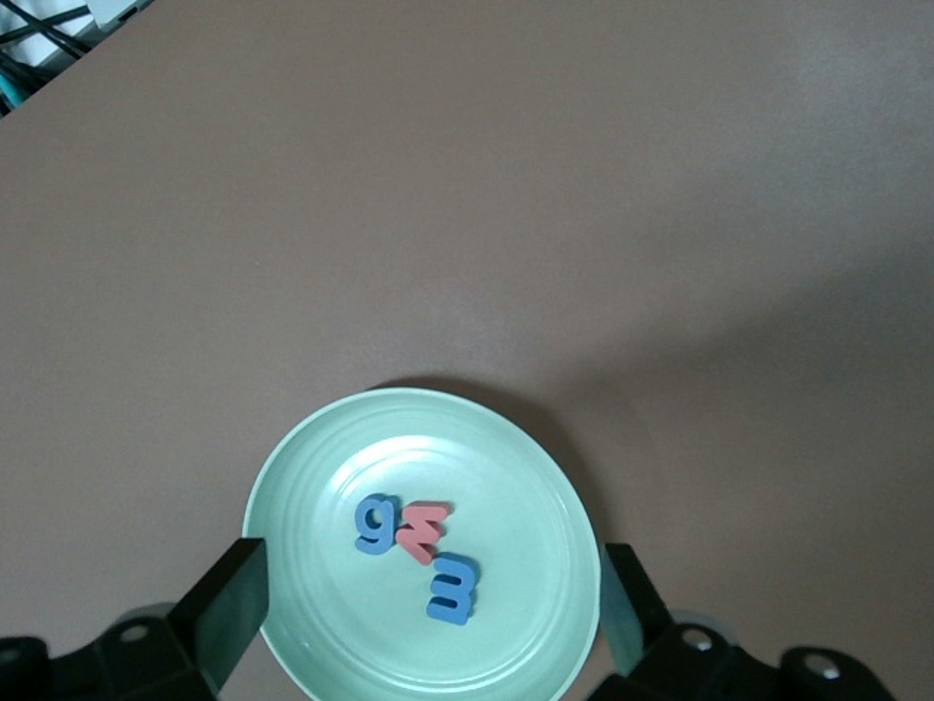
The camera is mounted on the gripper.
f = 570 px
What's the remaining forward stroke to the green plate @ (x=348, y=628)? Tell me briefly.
Roughly 6.3 inches ahead of the tips.
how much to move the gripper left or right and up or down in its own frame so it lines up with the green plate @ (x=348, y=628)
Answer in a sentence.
It's 2.5 inches to the left and 4.5 inches down in the gripper's frame.
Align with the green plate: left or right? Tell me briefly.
Left, I think.
